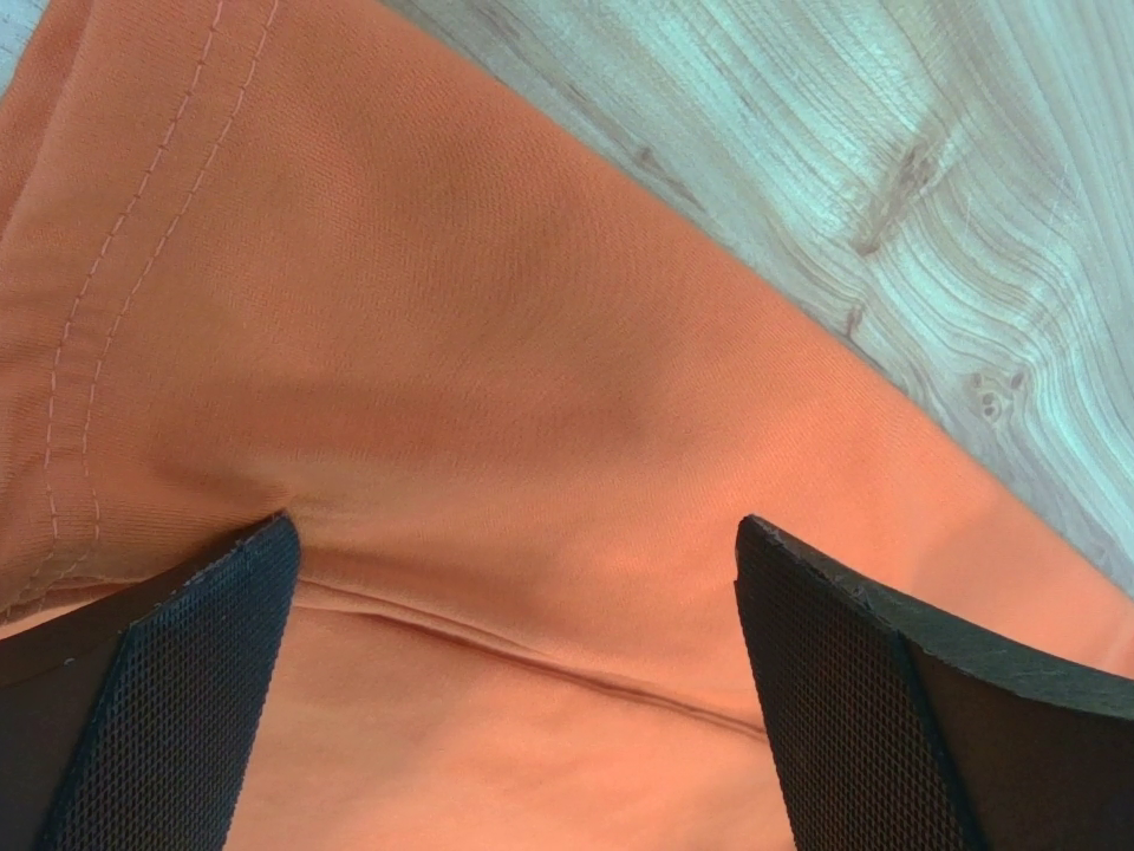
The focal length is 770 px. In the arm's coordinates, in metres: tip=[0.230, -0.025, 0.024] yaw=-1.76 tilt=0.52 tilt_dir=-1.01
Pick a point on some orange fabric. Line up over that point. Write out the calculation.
Orange fabric: pixel (298, 291)
Where the gripper would land: (483, 487)
Gap right in the image ≈ -0.033 m
Gap up in the image ≈ 0.048 m
Image right, in the arm's axes = (cos(yaw), sin(yaw)) = (cos(-1.76), sin(-1.76)) = (-0.188, -0.982)
Image up, in the arm's axes = (-sin(yaw), cos(yaw)) = (0.982, -0.188)
Move = gap right × image right + gap up × image up = -0.033 × (-0.188, -0.982) + 0.048 × (0.982, -0.188) = (0.053, 0.023) m
Goal = tip + move = (0.230, -0.025) + (0.053, 0.023) = (0.283, -0.002) m
Length of the move = √(0.053² + 0.023²) = 0.058 m
Already lined up (within 0.02 m)? 0.058 ≥ 0.02, so no
